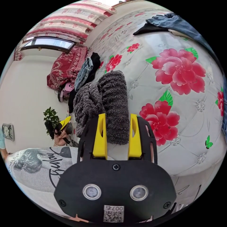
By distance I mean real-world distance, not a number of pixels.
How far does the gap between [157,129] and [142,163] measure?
0.180 m

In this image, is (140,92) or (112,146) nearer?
(140,92)

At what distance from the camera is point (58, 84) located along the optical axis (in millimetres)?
956

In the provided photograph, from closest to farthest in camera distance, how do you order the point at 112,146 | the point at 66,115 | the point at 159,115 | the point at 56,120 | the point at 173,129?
1. the point at 173,129
2. the point at 159,115
3. the point at 112,146
4. the point at 56,120
5. the point at 66,115

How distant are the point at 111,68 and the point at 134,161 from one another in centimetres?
50.5

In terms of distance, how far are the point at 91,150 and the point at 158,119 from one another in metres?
0.208

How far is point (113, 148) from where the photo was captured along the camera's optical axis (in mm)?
303

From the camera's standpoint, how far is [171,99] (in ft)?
0.517

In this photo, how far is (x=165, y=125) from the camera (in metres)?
0.167

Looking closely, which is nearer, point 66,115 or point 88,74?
point 88,74

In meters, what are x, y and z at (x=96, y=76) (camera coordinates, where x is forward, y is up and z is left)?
(0.543, 0.368, 0.165)

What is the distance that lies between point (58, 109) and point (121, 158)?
5.281 ft

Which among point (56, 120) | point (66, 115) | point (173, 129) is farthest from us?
point (66, 115)

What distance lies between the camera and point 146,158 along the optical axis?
0.177ft

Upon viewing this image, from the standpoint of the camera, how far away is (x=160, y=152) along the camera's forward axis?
0.163 m

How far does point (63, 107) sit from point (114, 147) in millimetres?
1559

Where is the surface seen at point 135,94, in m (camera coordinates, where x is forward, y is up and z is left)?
(0.254, 0.086, -0.088)

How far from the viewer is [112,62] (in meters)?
0.395

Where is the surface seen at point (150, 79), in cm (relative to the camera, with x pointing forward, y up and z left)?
(20.9, 13.8, -13.8)

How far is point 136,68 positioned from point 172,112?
0.805 feet

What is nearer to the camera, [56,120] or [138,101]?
[138,101]

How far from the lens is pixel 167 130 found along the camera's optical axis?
0.160 metres

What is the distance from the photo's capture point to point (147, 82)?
0.712 feet
